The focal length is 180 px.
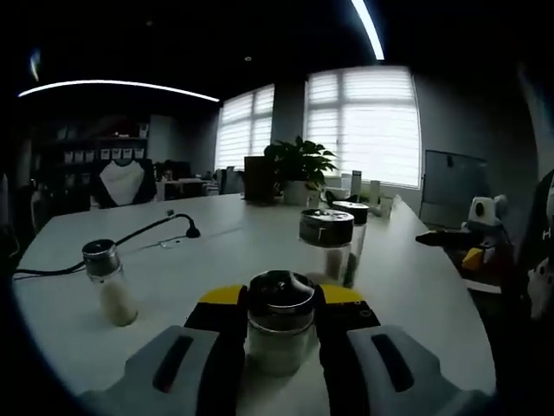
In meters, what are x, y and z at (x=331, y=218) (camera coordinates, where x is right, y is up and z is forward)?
(0.043, -0.011, 0.163)

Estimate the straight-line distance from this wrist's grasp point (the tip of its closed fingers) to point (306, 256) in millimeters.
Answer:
48

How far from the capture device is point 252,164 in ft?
3.27

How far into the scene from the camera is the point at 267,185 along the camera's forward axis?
976 millimetres

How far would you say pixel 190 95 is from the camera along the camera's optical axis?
338.0 centimetres

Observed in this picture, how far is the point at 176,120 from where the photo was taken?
3.91 m

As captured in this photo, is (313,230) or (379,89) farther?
(379,89)

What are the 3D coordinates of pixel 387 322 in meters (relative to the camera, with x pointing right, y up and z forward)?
(0.125, -0.140, 0.161)

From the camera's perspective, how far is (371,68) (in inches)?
72.16

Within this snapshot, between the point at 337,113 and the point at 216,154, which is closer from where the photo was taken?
the point at 337,113

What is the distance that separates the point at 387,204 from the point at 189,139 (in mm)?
5143

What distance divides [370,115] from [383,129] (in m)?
0.25

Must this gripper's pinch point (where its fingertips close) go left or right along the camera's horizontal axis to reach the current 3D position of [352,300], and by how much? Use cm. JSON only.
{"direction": "right", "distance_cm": 3.9}

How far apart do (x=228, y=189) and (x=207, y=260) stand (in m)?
1.76

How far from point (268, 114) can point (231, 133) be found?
1005mm

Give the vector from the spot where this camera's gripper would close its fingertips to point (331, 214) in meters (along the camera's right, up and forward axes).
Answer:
(0.052, 0.042, 0.056)

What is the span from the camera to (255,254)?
13.83 inches

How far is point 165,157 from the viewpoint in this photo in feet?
12.72

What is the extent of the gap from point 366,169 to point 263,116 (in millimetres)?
2030

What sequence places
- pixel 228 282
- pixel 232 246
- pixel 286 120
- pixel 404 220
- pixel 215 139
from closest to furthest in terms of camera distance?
pixel 228 282
pixel 232 246
pixel 404 220
pixel 286 120
pixel 215 139

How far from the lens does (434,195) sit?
1.48 meters

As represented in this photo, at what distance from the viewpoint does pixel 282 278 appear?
12.2 centimetres

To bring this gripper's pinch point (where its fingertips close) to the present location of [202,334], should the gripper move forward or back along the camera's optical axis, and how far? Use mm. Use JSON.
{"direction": "back", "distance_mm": 71}

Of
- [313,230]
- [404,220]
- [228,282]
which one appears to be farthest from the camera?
[404,220]

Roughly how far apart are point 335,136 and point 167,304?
2.59 m

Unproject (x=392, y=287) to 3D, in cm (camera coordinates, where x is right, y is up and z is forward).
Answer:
(17.5, -13.0, 23.5)

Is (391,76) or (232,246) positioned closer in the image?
(232,246)
